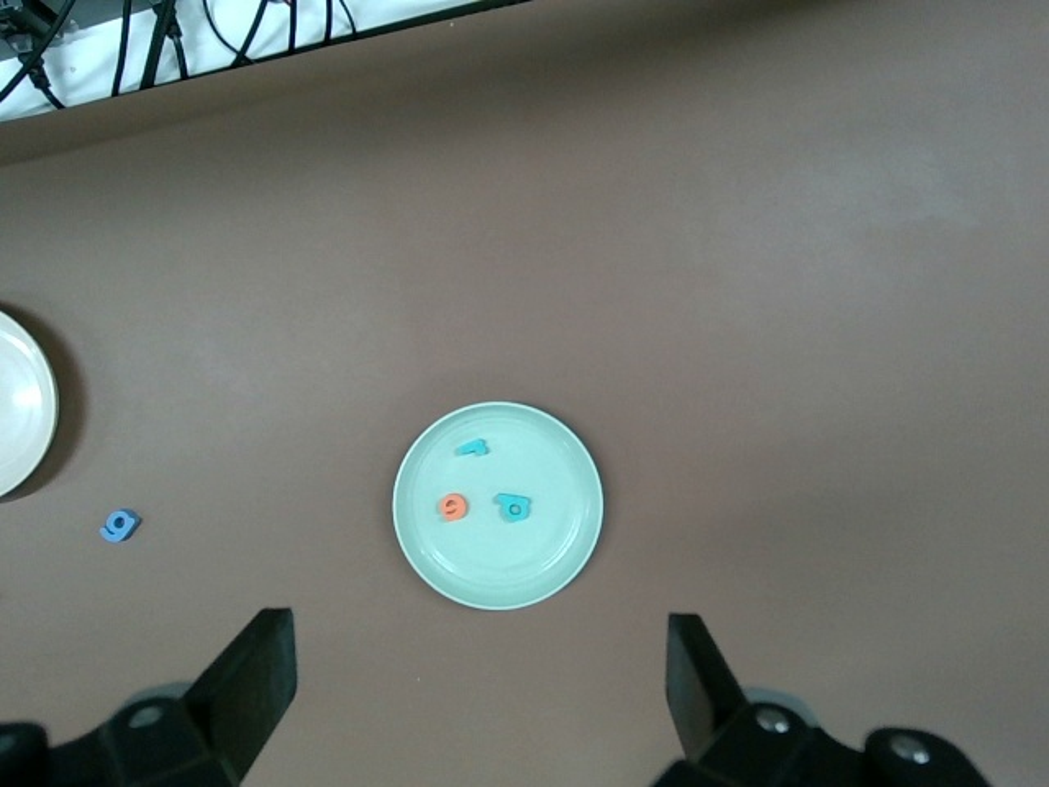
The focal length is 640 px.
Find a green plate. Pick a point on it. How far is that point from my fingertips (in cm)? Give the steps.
Where the fingertips would meet: at (486, 627), depth ≈ 16.4 cm
Green plate: at (492, 576), depth ≈ 62.1 cm
Forward = object depth - fingertip depth = 62.1 - 16.4 = 45.7 cm
Right of the fingertips ≈ -2.4 cm
Down from the fingertips ≈ 11.7 cm
Straight-line distance = √(forward² + right² + down²) = √(45.7² + (-2.4)² + 11.7²) = 47.2 cm
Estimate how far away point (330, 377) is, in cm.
62.1
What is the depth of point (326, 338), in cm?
62.0
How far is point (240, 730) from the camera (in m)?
0.121
